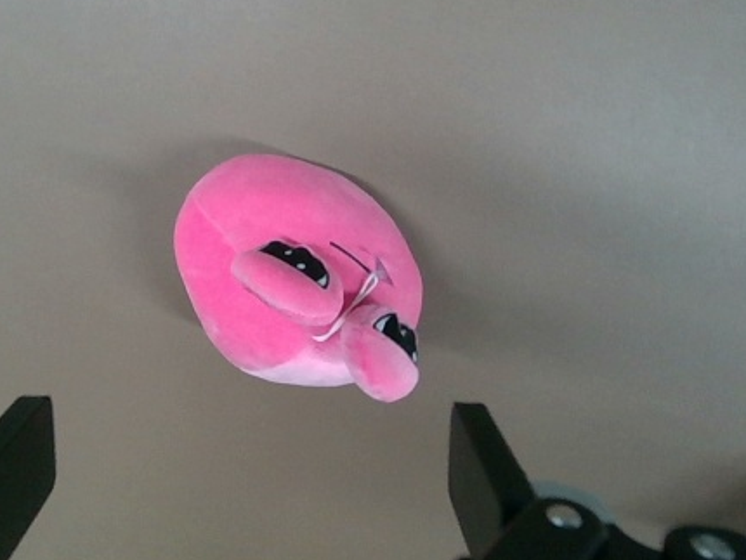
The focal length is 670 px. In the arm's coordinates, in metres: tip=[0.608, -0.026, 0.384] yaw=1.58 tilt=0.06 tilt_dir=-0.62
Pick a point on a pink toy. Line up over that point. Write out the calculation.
Pink toy: at (295, 264)
Going straight down, the gripper lands at: (289, 247)
Error right in the image ~ 0.004 m
Error up in the image ~ -0.007 m
Image right, in the arm's axes = (cos(yaw), sin(yaw)) = (cos(1.58), sin(1.58)) = (-0.009, 1.000)
Image up, in the arm's axes = (-sin(yaw), cos(yaw)) = (-1.000, -0.009)
Move = error right * image right + error up * image up = 0.004 * (-0.009, 1.000) + (-0.007) * (-1.000, -0.009) = (0.007, 0.004) m
Target = tip + move = (0.608, -0.026) + (0.007, 0.004) = (0.615, -0.022) m
Length of the move = sqrt(0.007**2 + 0.004**2) = 0.008 m
Already lined up (within 0.02 m)? 0.008 < 0.02, so yes
